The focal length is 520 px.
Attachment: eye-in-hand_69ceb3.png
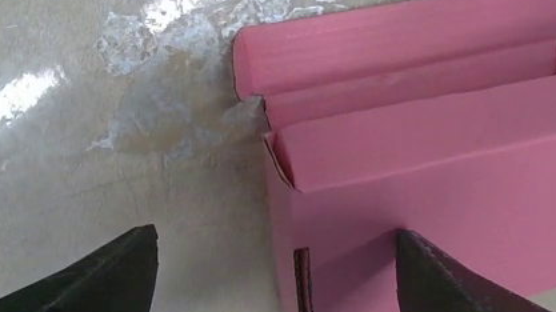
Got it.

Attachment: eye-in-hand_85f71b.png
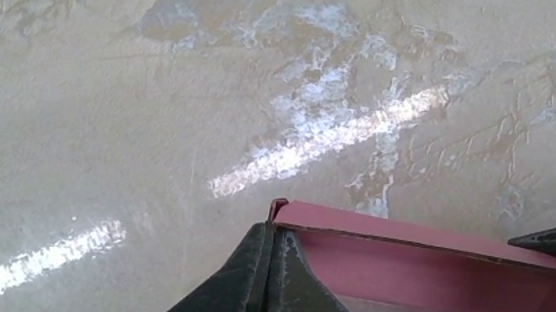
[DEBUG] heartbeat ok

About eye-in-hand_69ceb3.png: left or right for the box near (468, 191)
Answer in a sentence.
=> Horizontally, the box near (468, 191) is offset from the gripper to the right.
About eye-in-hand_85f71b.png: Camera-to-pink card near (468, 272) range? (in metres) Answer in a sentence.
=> The camera's distance to the pink card near (468, 272) comes out to 0.157 meters.
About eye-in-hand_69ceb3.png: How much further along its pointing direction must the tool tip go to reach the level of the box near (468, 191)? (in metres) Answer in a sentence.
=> Measured along the approach axis, the fingertips are short of the box near (468, 191) by 0.010 meters.
